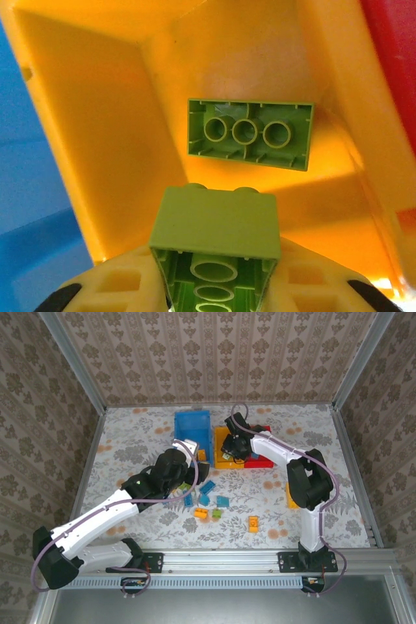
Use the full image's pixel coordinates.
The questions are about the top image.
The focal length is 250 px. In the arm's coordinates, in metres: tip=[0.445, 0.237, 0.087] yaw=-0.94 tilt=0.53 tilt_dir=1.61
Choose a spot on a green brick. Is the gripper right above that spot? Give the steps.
Green brick: pixel (214, 227)
Spot straight below the gripper: (212, 252)
Gap right in the picture ≈ 0.013 m
Gap up in the picture ≈ 0.023 m
Picture right, in the arm's axes = (cos(yaw), sin(yaw)) = (cos(-0.94), sin(-0.94)) = (0.590, -0.808)
Picture up, in the arm's axes = (-sin(yaw), cos(yaw)) = (0.808, 0.590)
Move = gap right * picture right + gap up * picture up = 0.013 * (0.590, -0.808) + 0.023 * (0.808, 0.590) = (0.026, 0.003) m
Goal = tip + move = (0.445, 0.237) + (0.026, 0.003) = (0.471, 0.240) m
Length of the move = sqrt(0.026^2 + 0.003^2) = 0.026 m
Lined up (within 0.02 m)? 0.026 >= 0.02, so no
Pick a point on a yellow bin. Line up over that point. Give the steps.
Yellow bin: pixel (110, 149)
Spot straight below the gripper: (212, 252)
Gap right in the picture ≈ -0.055 m
Gap up in the picture ≈ 0.035 m
Picture right, in the arm's axes = (cos(yaw), sin(yaw)) = (cos(-0.94), sin(-0.94)) = (0.590, -0.808)
Picture up, in the arm's axes = (-sin(yaw), cos(yaw)) = (0.808, 0.590)
Move = gap right * picture right + gap up * picture up = -0.055 * (0.590, -0.808) + 0.035 * (0.808, 0.590) = (-0.004, 0.065) m
Goal = tip + move = (0.445, 0.237) + (-0.004, 0.065) = (0.441, 0.302) m
Length of the move = sqrt((-0.004)^2 + 0.065^2) = 0.065 m
Already lined up (within 0.02 m)? 0.065 >= 0.02, so no
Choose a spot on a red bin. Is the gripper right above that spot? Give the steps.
Red bin: pixel (390, 59)
Spot straight below the gripper: (212, 252)
Gap right in the picture ≈ 0.060 m
Gap up in the picture ≈ 0.074 m
Picture right, in the arm's axes = (cos(yaw), sin(yaw)) = (cos(-0.94), sin(-0.94)) = (0.590, -0.808)
Picture up, in the arm's axes = (-sin(yaw), cos(yaw)) = (0.808, 0.590)
Move = gap right * picture right + gap up * picture up = 0.060 * (0.590, -0.808) + 0.074 * (0.808, 0.590) = (0.095, -0.005) m
Goal = tip + move = (0.445, 0.237) + (0.095, -0.005) = (0.540, 0.232) m
Length of the move = sqrt(0.095^2 + (-0.005)^2) = 0.095 m
Lined up (within 0.02 m)? 0.095 >= 0.02, so no
